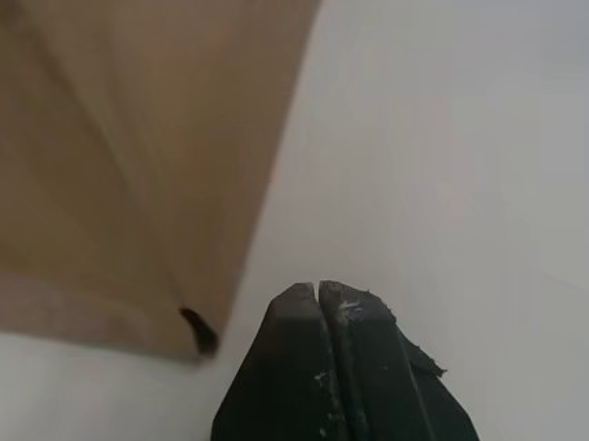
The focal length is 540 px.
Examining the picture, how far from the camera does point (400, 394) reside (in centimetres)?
6.3

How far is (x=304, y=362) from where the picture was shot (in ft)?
0.223

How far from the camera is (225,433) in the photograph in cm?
6.4

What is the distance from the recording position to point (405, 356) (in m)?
0.069

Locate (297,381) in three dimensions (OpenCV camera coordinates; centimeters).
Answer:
(0.0, 2.0, 6.6)

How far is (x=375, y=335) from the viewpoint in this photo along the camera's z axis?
0.071 m

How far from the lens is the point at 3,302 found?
0.354 ft

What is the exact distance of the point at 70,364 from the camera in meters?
0.102

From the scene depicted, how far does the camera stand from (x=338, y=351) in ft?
0.228

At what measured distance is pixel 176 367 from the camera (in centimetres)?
9.8

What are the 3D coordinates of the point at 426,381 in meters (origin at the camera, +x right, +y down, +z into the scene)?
(0.017, 0.021, 0.069)
